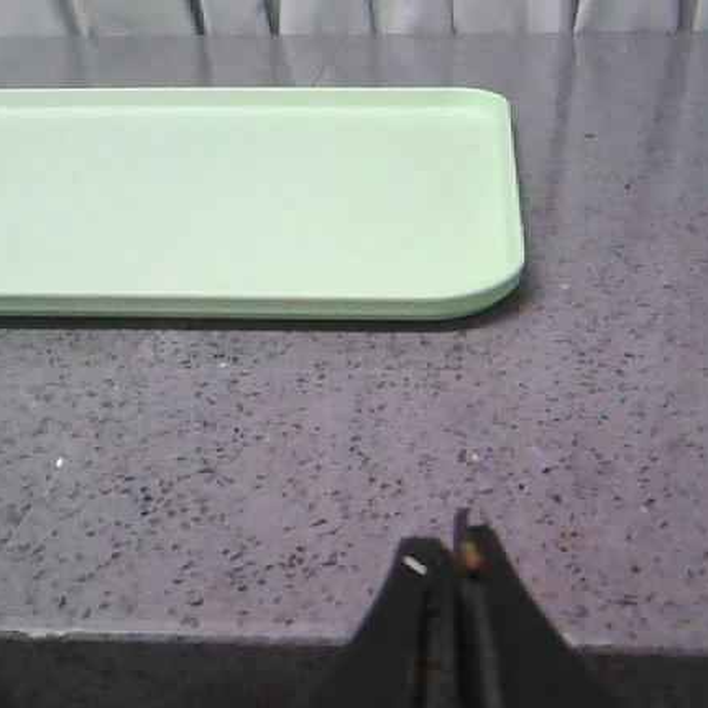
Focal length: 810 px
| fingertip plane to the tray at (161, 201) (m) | 0.28 |
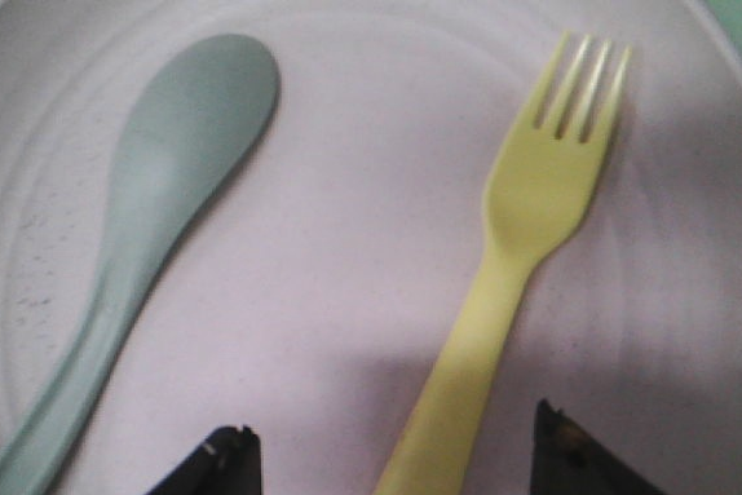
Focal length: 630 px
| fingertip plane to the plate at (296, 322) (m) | 0.07 |
